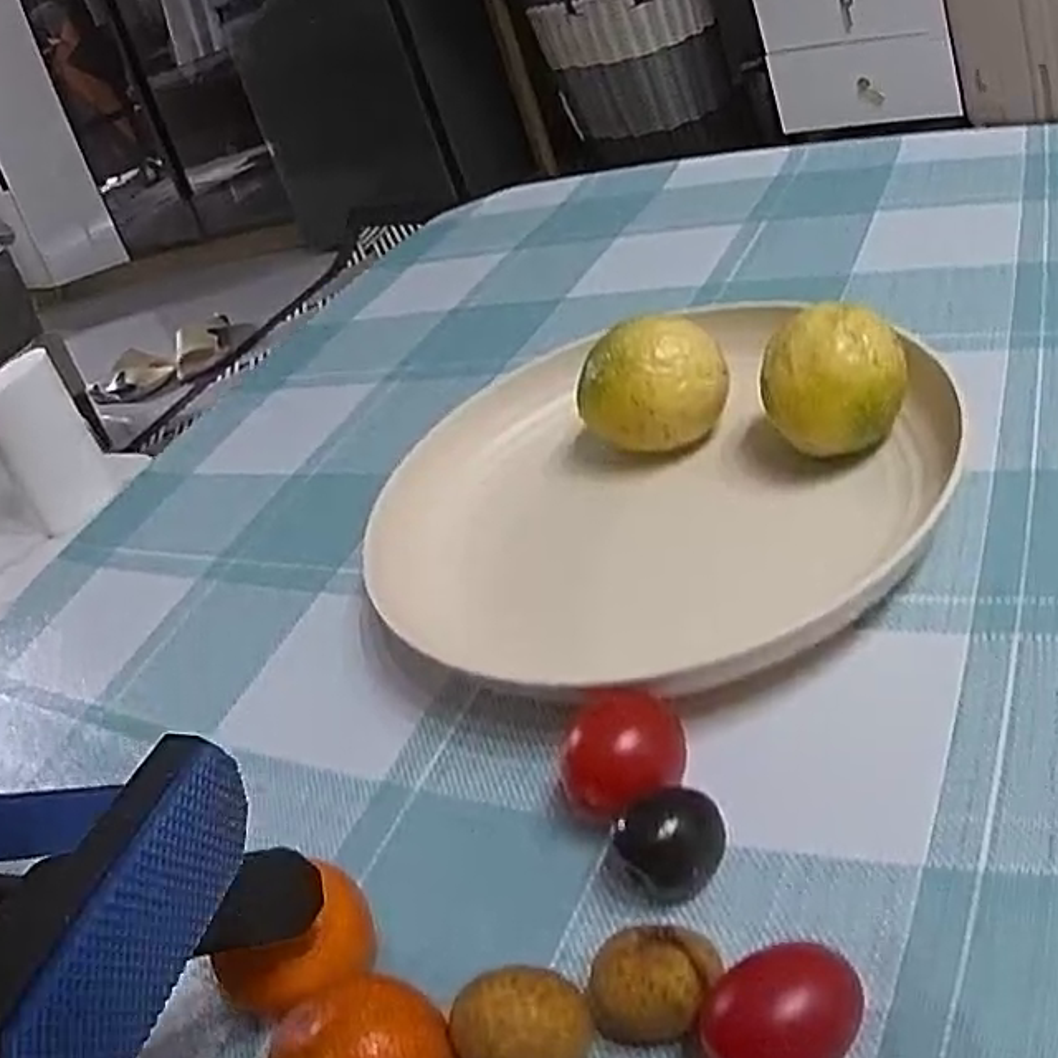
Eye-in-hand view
Prompt: A helper must lay a rope straight from the camera to one object. Which requires the shortest rope, the yellow fruit at 838,362 or the white cylinder at 20,399?
Response: the yellow fruit

Prompt: If the white cylinder at 20,399 and the yellow fruit at 838,362 swapped places, would the white cylinder at 20,399 look smaller to the camera afterward?
Response: no

Prompt: If a caption for this image read 'the white cylinder at 20,399 is on the right, the yellow fruit at 838,362 is on the left', would the caption contain an error?
Response: yes

Prompt: Numbering them 1 and 2 from the right in this photo, which gets number 1, the yellow fruit at 838,362 or the white cylinder at 20,399?
Response: the yellow fruit

